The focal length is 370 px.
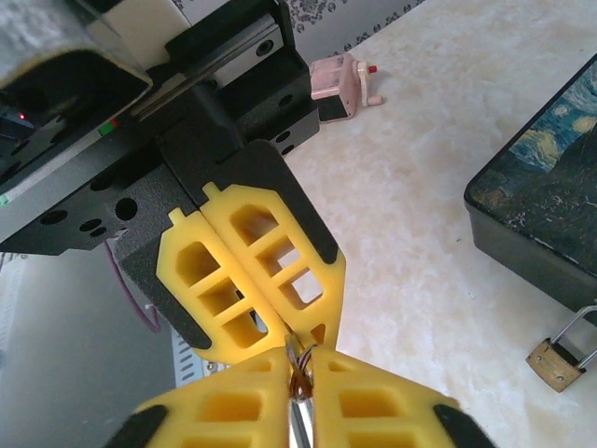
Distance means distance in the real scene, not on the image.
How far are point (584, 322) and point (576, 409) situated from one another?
6.5 centimetres

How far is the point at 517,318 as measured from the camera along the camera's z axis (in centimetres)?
30.5

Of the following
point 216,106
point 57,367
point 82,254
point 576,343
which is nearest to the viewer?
point 216,106

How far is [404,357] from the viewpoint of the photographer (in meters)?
0.330

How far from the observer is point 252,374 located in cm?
7.5

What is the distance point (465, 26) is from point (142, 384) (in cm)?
62.9

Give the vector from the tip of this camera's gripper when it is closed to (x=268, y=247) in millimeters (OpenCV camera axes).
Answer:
(-9, -30, 7)

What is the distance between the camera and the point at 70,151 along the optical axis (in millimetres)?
93

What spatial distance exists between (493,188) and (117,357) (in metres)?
0.485

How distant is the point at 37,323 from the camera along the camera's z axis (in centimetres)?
59.9

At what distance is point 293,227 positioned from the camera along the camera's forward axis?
100 millimetres

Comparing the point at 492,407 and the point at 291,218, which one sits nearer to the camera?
the point at 291,218

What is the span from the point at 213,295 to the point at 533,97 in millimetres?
438

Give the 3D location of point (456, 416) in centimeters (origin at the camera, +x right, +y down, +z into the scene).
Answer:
(2.6, 3.1, 6.1)

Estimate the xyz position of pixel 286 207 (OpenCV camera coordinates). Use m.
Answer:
(-0.003, -0.005, 0.099)

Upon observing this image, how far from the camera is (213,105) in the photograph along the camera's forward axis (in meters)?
0.096

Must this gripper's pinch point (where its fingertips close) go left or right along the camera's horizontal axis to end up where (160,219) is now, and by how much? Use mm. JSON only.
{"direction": "left", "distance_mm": 37}

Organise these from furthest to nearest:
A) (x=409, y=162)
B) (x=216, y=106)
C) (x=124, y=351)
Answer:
(x=124, y=351) > (x=409, y=162) > (x=216, y=106)

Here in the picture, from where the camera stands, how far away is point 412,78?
1.622 feet

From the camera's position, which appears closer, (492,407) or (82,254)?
(492,407)

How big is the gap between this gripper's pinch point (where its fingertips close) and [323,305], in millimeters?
18

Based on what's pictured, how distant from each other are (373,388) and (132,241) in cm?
7.0

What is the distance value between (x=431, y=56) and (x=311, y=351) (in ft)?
1.710

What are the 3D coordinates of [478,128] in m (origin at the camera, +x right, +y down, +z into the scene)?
(0.203, -0.112, 0.411)

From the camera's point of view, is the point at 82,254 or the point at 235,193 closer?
the point at 235,193

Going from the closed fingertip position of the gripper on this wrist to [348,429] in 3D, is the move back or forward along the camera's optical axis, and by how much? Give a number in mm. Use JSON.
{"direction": "back", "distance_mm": 36}

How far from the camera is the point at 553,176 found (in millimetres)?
263
